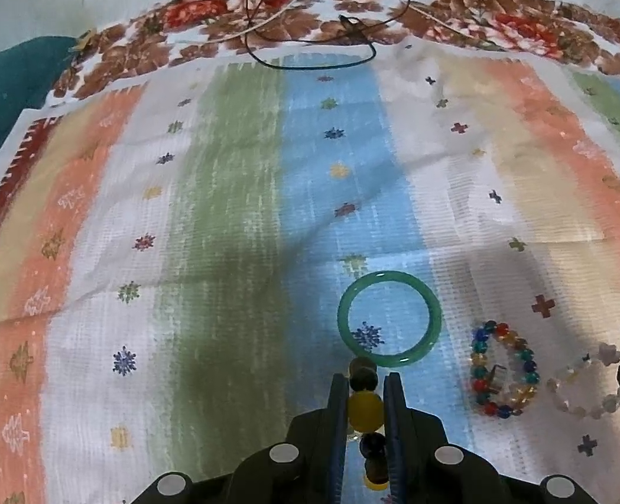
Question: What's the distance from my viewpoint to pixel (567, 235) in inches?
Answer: About 10.9 inches.

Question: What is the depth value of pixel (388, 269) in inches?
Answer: About 10.8 inches.

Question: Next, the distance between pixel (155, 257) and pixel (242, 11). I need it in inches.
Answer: About 23.1 inches.

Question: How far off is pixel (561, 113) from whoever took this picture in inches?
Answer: About 16.1 inches.

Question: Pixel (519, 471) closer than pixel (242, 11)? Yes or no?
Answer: Yes.

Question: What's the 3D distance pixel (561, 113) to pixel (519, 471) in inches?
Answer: About 18.9 inches.

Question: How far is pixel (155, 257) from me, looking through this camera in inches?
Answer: About 11.9 inches.

